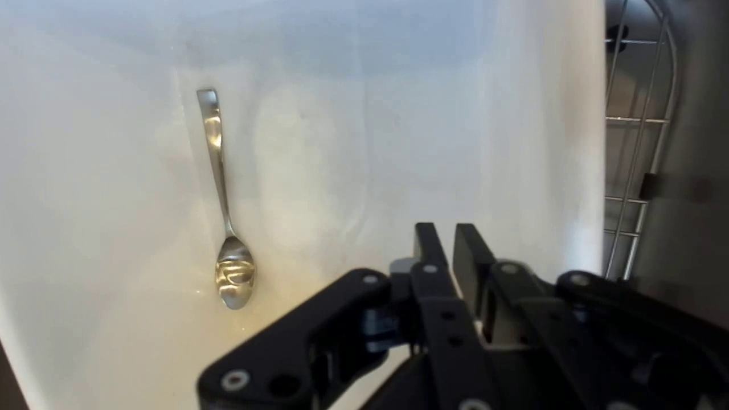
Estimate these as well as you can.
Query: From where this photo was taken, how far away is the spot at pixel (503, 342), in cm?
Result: 11.5 cm
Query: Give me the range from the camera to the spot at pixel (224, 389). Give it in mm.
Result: 80 mm
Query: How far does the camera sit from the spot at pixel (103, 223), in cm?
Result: 26.8 cm
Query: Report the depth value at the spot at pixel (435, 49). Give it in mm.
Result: 302 mm
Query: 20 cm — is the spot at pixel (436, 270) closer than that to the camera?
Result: Yes
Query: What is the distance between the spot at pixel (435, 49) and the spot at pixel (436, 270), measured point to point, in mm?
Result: 222 mm
